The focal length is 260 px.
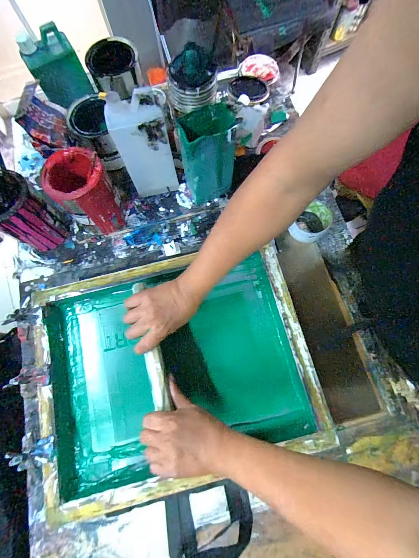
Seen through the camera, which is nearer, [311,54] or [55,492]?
[55,492]

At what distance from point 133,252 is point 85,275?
11.7 cm

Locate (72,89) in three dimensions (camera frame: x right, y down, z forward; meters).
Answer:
(-0.286, -0.396, 0.536)

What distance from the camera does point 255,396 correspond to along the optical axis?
19.58 inches

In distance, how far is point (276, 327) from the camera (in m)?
0.539

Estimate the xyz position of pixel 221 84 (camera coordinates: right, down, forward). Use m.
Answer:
(0.033, -0.523, 0.692)

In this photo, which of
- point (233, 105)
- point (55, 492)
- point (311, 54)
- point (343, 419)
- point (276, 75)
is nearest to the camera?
point (55, 492)

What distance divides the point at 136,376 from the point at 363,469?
0.398 m

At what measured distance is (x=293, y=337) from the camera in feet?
1.597

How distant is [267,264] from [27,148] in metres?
0.682

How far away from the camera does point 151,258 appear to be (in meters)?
0.585

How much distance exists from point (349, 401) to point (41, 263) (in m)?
0.711

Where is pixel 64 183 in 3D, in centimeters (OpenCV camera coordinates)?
(-25.9, -17.1, 46.0)

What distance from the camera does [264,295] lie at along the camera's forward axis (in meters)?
0.550

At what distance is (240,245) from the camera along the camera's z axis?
0.383 m

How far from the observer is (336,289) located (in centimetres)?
55.6

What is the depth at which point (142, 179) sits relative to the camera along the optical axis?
549mm

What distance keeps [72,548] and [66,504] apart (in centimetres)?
10.5

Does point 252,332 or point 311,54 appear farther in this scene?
point 311,54

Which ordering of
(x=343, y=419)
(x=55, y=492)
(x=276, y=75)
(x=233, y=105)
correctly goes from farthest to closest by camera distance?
1. (x=276, y=75)
2. (x=233, y=105)
3. (x=343, y=419)
4. (x=55, y=492)

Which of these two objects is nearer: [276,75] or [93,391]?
[93,391]

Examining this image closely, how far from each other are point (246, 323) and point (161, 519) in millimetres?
381

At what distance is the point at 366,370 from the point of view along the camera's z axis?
51.1 centimetres
